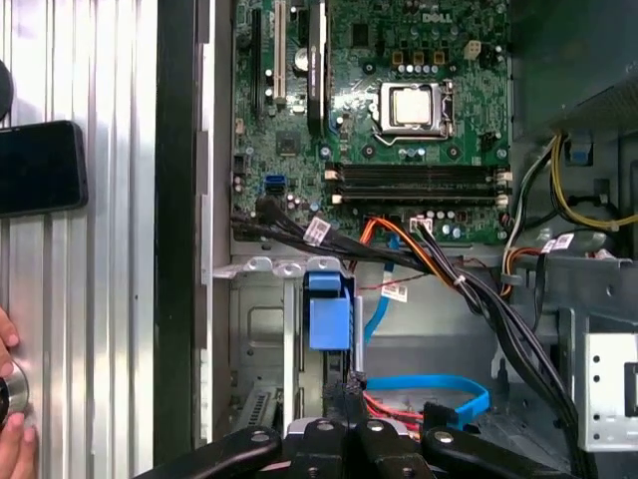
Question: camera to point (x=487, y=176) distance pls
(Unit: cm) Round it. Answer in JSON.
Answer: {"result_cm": 34}

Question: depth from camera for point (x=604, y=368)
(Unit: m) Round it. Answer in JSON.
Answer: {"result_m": 0.20}

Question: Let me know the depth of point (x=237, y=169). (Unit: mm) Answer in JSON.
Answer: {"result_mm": 338}

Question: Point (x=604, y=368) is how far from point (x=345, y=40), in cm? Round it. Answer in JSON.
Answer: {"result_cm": 31}

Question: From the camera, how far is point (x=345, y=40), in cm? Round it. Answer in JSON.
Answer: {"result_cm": 35}

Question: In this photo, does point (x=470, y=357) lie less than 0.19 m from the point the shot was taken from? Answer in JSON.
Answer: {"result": false}

